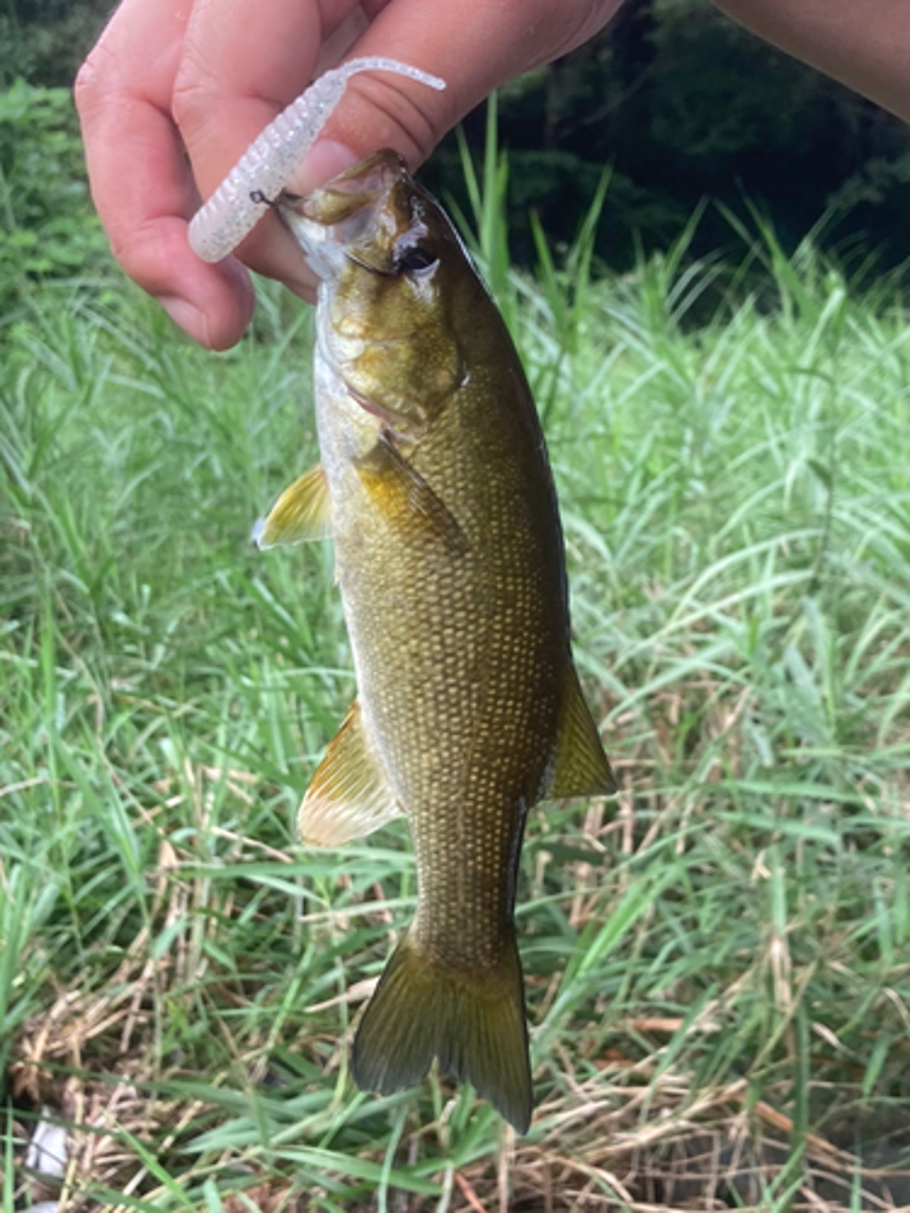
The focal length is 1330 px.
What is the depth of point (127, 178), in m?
0.32
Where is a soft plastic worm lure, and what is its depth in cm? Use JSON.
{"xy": [277, 158], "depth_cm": 25.7}
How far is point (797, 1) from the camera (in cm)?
34.6
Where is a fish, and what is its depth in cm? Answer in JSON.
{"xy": [438, 617], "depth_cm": 27.3}
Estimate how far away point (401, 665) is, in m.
0.28
